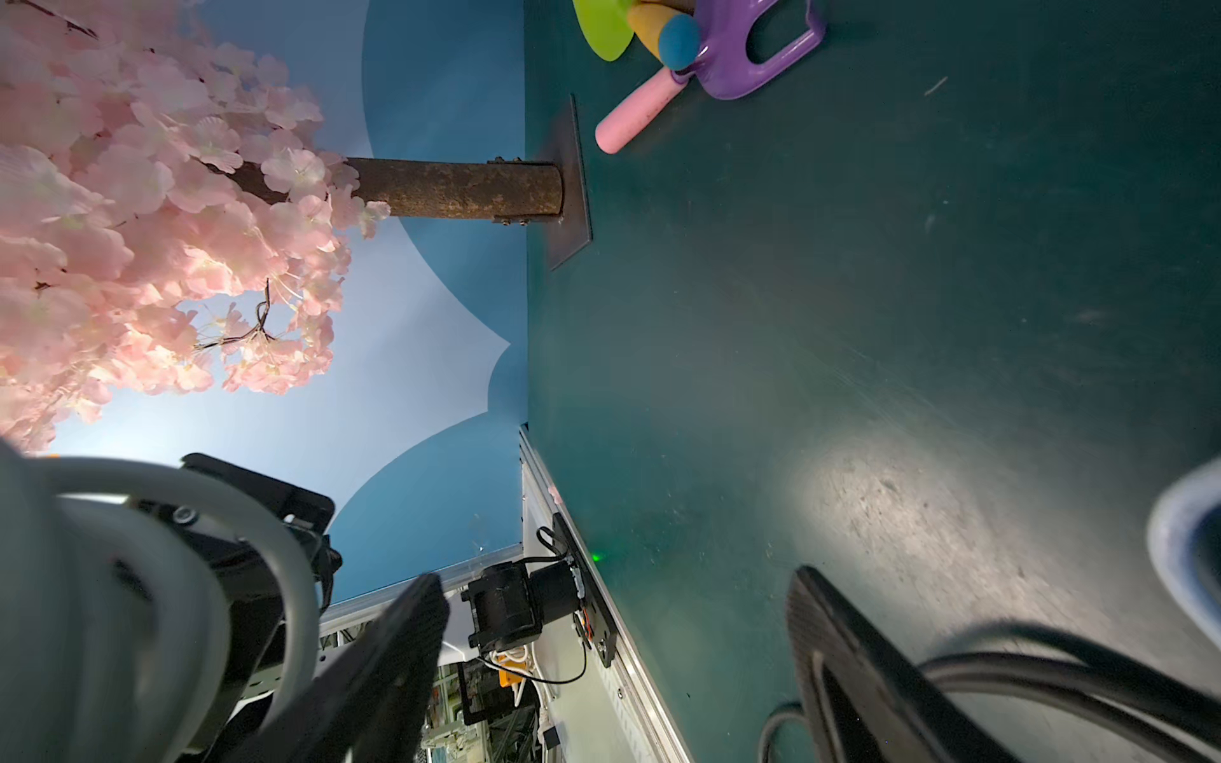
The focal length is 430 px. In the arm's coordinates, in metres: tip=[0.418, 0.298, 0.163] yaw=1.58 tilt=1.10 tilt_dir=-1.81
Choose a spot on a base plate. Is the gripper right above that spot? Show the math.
Base plate: pixel (566, 229)
Spot straight below the gripper: (968, 454)
Offset right in the image ≈ -0.404 m
Offset up in the image ≈ 0.088 m
Image right, in the arm's axes = (cos(yaw), sin(yaw)) = (cos(1.58), sin(1.58)) = (-0.009, 1.000)
Image up, in the arm's axes = (-sin(yaw), cos(yaw)) = (-1.000, -0.009)
Move = offset right × image right + offset up × image up = -0.404 × (-0.009, 1.000) + 0.088 × (-1.000, -0.009) = (-0.084, -0.405) m
New position = tip + move = (0.418, 0.298) + (-0.084, -0.405) = (0.334, -0.107) m
Length of the move = √((-0.084)² + (-0.405)²) = 0.414 m
Lined up (within 0.02 m)? 0.414 ≥ 0.02, so no
